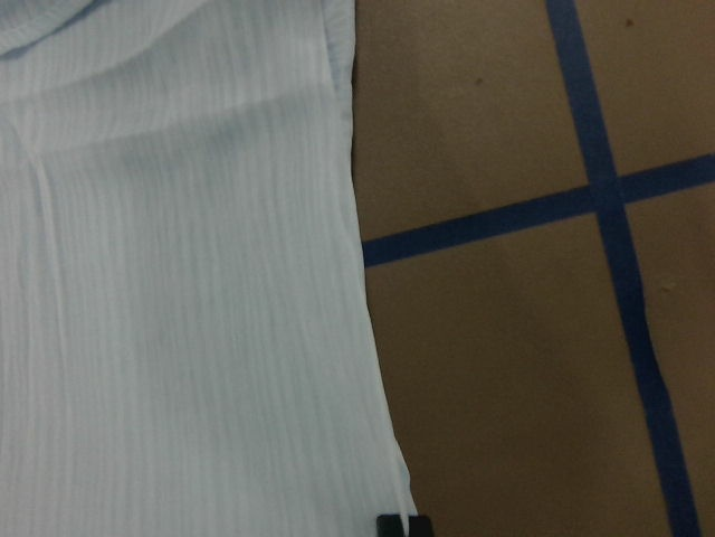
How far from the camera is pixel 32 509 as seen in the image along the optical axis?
213mm

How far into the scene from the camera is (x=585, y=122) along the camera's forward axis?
18.6 cm

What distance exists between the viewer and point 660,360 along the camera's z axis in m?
0.183

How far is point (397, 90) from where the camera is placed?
7.67 inches

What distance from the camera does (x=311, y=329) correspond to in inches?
7.74

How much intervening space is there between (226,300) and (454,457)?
0.346ft

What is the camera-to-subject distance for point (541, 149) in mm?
188

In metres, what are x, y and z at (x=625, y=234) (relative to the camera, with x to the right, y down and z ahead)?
(0.095, -0.012, 0.185)

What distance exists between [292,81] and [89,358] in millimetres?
137

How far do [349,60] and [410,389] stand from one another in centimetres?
12.7

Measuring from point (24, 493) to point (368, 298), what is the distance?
0.166 metres

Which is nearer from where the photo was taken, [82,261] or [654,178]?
[654,178]

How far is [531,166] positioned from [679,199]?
5.2cm

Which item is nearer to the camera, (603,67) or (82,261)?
(603,67)

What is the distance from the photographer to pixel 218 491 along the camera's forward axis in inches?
7.97

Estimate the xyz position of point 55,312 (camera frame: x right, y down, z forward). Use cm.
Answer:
(-12.5, 1.9, 21.2)

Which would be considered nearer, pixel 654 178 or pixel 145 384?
pixel 654 178

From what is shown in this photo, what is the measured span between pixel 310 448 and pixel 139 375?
7.5cm

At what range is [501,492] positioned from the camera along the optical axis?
191 millimetres

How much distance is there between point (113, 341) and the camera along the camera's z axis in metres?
0.208

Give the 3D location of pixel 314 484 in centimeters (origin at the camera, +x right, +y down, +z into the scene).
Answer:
(-1.7, 8.2, 19.4)
